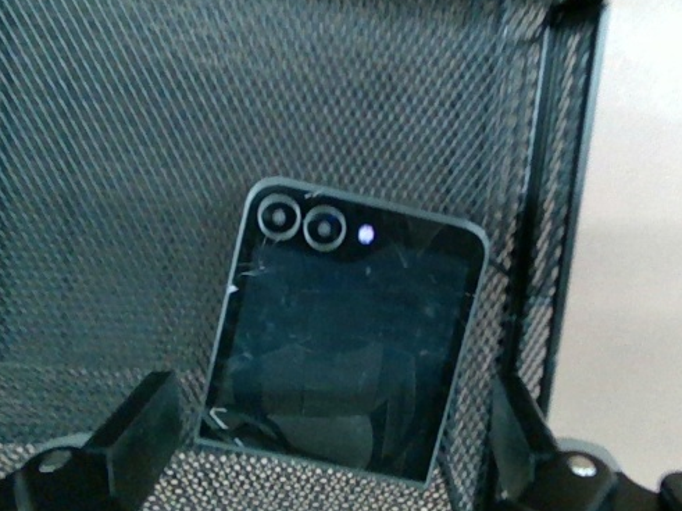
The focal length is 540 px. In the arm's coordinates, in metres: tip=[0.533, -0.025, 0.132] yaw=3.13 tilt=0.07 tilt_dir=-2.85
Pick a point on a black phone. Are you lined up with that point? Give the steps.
Black phone: at (342, 345)
Where the gripper would land: (340, 387)
Error right in the image ≈ 0.001 m
Error up in the image ≈ 0.016 m
Image right, in the arm's axes = (cos(yaw), sin(yaw)) = (cos(3.13), sin(3.13)) = (-1.000, 0.012)
Image up, in the arm's axes = (-sin(yaw), cos(yaw)) = (-0.012, -1.000)
Move = error right × image right + error up × image up = 0.001 × (-1.000, 0.012) + 0.016 × (-0.012, -1.000) = (-0.001, -0.016) m
New position = tip + move = (0.533, -0.025) + (-0.001, -0.016) = (0.532, -0.041) m
Distance to move = √((-0.001)² + (-0.016)²) = 0.016 m
Lined up (within 0.02 m)? 0.016 < 0.02, so yes
